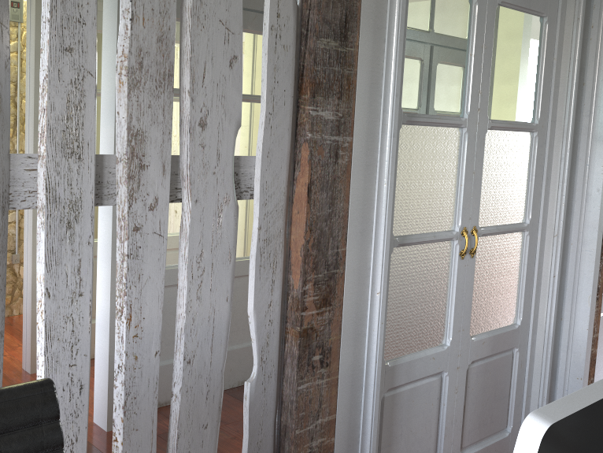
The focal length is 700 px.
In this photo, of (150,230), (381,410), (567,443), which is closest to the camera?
(567,443)

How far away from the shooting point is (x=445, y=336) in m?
2.64

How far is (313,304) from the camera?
2042 millimetres

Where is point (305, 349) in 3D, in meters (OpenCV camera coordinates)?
(0.01, 0.36, 2.05)

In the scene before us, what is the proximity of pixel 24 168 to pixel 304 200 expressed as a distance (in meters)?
0.78

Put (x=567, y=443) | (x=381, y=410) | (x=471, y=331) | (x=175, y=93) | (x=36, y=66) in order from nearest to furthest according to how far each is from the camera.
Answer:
(x=567, y=443)
(x=381, y=410)
(x=471, y=331)
(x=175, y=93)
(x=36, y=66)

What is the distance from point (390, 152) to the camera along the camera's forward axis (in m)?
2.14

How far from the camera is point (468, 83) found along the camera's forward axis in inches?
98.8

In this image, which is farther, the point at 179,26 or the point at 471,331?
the point at 179,26

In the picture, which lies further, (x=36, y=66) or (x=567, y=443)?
(x=36, y=66)

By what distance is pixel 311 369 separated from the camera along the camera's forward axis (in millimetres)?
2073

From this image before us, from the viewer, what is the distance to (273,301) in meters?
1.99

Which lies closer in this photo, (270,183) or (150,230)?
(150,230)

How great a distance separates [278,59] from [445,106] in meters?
0.80

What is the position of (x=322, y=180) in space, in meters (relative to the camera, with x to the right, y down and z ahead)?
(0.06, -0.13, 1.99)

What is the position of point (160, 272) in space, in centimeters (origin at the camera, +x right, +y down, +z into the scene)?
(-35, 11, 171)

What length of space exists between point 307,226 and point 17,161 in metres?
0.82

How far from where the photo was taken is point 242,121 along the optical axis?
197 inches

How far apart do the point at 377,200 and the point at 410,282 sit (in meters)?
0.42

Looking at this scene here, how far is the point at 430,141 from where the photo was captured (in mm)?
2416

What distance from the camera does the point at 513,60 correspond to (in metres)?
2.70

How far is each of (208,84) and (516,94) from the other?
4.92 ft

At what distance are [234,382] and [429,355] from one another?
5.49 ft
